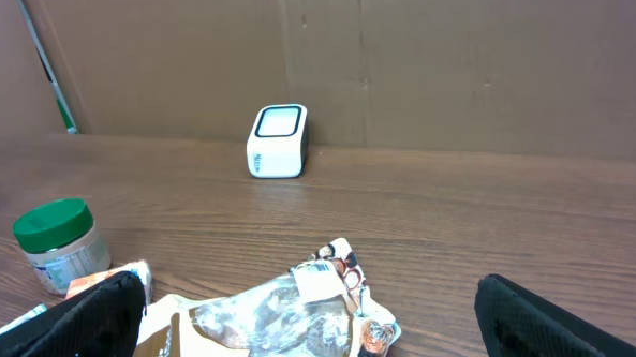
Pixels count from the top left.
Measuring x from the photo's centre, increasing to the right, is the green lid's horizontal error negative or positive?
negative

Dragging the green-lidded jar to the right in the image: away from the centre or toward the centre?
toward the centre

